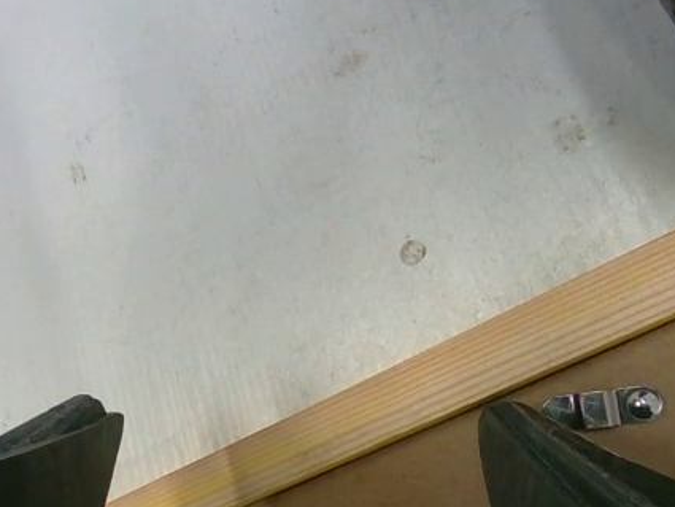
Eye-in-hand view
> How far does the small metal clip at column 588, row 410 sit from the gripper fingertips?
6.4 centimeters
